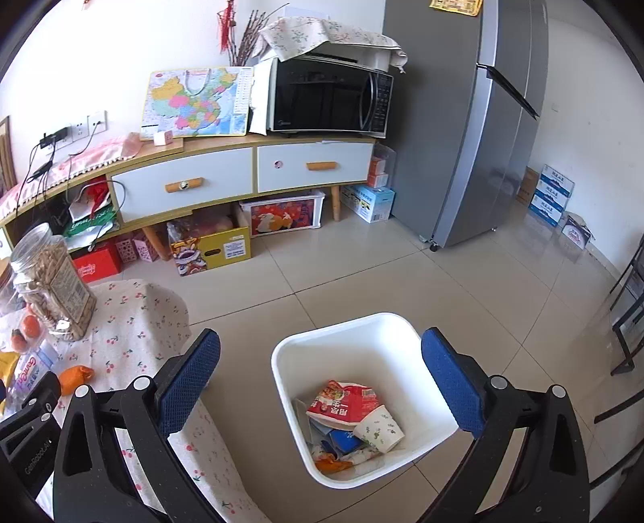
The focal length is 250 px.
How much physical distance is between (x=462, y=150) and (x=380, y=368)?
0.81 metres

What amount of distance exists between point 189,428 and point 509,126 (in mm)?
1345

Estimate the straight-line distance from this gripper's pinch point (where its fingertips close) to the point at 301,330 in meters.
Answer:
0.56

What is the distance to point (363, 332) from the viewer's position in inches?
15.20

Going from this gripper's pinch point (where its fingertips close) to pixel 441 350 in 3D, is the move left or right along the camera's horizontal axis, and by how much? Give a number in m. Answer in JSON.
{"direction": "right", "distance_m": 0.046}

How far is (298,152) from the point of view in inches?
31.39

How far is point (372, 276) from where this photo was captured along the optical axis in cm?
86.3

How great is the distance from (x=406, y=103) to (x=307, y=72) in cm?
51.7

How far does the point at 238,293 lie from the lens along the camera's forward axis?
0.74 meters

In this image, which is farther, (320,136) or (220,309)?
(320,136)

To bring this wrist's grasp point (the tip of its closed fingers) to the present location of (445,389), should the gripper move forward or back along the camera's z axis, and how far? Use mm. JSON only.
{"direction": "back", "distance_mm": 53}

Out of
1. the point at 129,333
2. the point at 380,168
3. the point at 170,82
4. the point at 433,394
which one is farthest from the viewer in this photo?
the point at 380,168

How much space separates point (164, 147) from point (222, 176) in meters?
0.22

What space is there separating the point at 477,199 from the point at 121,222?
4.444 ft

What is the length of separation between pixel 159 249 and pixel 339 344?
0.76 m

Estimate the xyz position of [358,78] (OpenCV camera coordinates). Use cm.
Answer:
(12.3, -62.7, 66.8)

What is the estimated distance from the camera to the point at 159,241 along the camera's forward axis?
2.482 feet

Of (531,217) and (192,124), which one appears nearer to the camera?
(192,124)

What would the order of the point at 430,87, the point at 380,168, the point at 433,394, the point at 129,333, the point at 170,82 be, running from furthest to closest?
1. the point at 380,168
2. the point at 430,87
3. the point at 170,82
4. the point at 433,394
5. the point at 129,333

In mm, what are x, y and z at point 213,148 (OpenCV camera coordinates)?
(-332, -349, 649)

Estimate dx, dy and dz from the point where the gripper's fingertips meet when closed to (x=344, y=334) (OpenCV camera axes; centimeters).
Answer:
(3.3, 7.5, 24.1)

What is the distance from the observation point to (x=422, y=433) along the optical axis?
0.32m

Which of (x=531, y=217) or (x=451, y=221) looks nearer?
(x=451, y=221)

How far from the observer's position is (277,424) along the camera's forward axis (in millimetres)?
455

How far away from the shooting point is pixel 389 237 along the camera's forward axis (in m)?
1.07

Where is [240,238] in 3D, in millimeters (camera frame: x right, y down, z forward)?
(-274, -82, 802)

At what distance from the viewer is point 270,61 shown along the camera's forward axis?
545 millimetres
